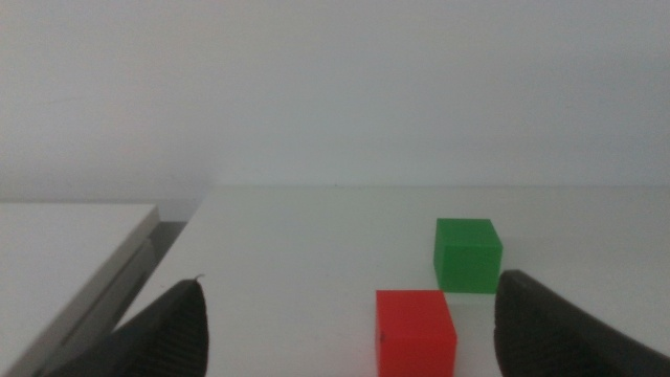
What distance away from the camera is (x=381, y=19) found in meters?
0.553

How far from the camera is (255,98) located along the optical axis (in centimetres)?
59.7

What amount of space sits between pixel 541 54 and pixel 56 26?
1.896ft

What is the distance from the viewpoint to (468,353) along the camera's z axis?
0.361 meters

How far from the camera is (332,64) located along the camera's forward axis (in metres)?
0.576

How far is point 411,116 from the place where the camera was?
601mm

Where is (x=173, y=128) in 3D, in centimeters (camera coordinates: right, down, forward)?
(-21.6, -8.1, 61.6)

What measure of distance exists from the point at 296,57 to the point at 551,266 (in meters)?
0.366

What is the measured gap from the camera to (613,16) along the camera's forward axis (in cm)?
54.2

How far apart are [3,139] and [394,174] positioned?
0.519m

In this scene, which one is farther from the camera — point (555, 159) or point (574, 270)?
point (555, 159)

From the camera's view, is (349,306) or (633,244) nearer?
(349,306)

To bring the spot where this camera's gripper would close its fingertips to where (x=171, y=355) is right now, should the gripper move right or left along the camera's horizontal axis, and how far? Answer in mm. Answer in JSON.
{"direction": "left", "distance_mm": 38}

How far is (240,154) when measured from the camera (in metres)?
0.628

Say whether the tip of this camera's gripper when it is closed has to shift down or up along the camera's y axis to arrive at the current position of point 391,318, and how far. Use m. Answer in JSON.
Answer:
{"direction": "down", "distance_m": 0.058}

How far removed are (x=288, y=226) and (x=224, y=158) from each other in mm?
155

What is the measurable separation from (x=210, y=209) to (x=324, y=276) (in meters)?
0.206

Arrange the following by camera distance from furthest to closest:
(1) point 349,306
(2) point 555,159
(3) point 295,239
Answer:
(2) point 555,159
(3) point 295,239
(1) point 349,306

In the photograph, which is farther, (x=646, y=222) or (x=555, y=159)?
(x=555, y=159)

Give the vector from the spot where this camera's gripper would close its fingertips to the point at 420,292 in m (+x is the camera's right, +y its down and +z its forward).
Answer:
(0.055, 0.045, 0.226)

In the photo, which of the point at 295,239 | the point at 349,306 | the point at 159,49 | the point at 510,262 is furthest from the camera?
the point at 159,49

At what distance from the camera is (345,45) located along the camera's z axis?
1.859 feet

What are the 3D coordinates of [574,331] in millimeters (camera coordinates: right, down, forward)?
(42, 25, 85)

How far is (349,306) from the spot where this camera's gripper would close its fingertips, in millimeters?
302

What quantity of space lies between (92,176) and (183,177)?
12.4cm

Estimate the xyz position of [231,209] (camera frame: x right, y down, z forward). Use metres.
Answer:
(-0.134, 0.024, 0.585)

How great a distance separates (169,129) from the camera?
24.29 inches
